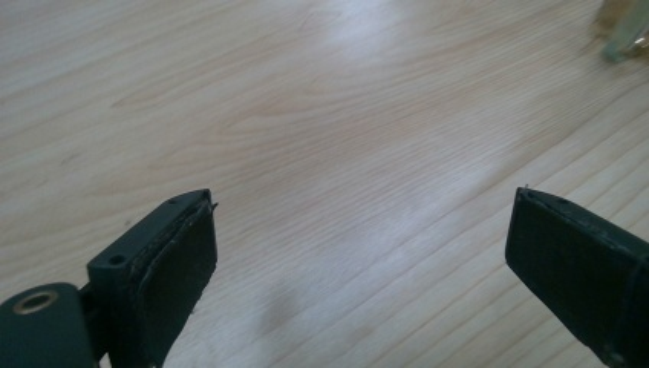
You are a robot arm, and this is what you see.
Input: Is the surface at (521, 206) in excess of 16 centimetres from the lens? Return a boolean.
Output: false
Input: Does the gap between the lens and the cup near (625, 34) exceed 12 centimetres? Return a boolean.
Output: true
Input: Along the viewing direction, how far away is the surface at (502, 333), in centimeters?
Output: 12.5 centimetres
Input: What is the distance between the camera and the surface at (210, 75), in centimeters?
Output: 20.3 centimetres
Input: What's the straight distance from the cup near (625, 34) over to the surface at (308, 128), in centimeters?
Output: 17.0 centimetres
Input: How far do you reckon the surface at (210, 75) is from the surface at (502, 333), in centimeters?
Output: 20.1 centimetres
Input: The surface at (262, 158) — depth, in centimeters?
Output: 17.1 centimetres
